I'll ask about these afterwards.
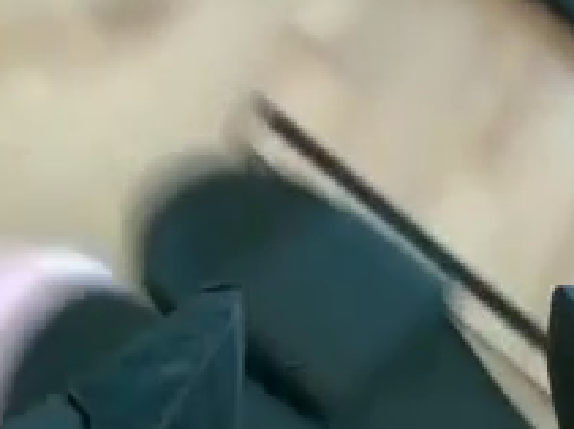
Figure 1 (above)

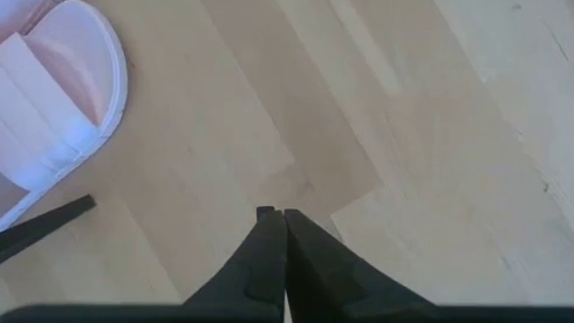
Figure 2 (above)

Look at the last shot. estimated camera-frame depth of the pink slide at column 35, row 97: 256 mm
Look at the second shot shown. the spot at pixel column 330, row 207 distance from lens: 296 mm
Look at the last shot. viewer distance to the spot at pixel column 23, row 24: 268 mm
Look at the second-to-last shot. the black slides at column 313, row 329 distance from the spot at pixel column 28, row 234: 243 mm
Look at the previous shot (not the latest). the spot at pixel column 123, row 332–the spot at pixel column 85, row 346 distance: 16 mm
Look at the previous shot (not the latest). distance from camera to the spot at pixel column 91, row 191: 555 mm
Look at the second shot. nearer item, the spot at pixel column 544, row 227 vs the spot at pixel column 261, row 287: the spot at pixel column 261, row 287
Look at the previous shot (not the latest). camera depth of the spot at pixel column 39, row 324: 336 mm
